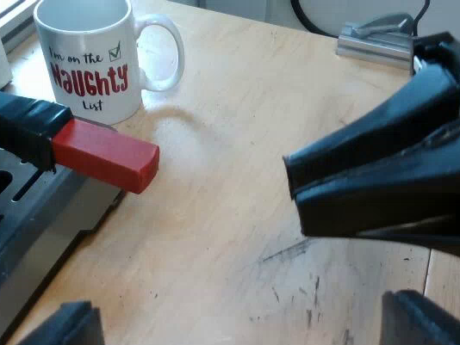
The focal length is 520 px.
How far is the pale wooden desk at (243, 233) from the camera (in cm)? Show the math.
Real size ≈ 23.9 cm
Edge pixels: (123, 201), (423, 281)
Size in the image = √((423 − 123)² + (281 − 201)²) = 310 px
Distance = focal length × real size / size in the image = 520 × 23.9 / 310 = 40.1 cm
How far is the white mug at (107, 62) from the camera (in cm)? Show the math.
Real size ≈ 12.1 cm
Edge pixels: (46, 62), (183, 62)
Size in the image = 183 − 46 = 137 px
Distance = focal length × real size / size in the image = 520 × 12.1 / 137 = 45.9 cm
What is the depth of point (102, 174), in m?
0.246
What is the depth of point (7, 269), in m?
0.316
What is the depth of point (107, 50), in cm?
43.3
